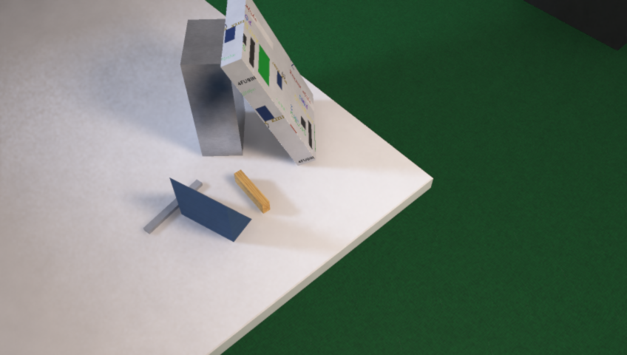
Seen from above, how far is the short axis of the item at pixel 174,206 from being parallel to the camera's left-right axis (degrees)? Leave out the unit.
37
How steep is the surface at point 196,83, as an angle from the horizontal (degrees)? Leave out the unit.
90
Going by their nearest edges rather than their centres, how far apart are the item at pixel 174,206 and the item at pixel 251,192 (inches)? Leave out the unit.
2.1
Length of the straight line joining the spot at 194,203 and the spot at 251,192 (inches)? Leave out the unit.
3.8
